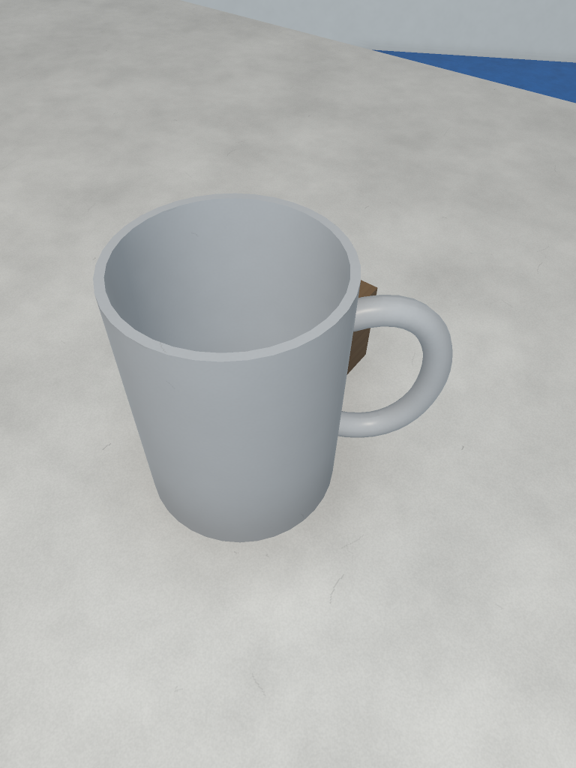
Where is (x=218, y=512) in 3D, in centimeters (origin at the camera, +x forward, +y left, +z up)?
(19.8, 2.4, -4.5)

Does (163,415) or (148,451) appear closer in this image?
(163,415)

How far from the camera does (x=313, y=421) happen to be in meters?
0.173

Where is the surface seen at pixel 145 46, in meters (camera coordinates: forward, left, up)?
(0.542, 0.137, 0.325)

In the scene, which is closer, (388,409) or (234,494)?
(234,494)

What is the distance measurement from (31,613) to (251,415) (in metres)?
0.115

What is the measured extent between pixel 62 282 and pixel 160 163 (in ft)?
0.448

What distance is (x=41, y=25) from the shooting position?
0.572 meters

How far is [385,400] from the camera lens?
0.859 feet

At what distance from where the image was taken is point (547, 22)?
2712 mm

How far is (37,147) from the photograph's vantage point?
0.410 m

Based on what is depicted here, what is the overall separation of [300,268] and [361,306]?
0.035m

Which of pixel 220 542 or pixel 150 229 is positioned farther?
pixel 220 542

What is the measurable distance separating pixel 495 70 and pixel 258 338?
3.107m

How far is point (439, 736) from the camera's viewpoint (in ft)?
0.574

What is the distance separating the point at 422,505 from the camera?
0.227 metres

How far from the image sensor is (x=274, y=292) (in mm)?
213

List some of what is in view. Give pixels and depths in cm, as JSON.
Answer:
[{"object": "mug", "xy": [259, 406], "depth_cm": 15.4}]
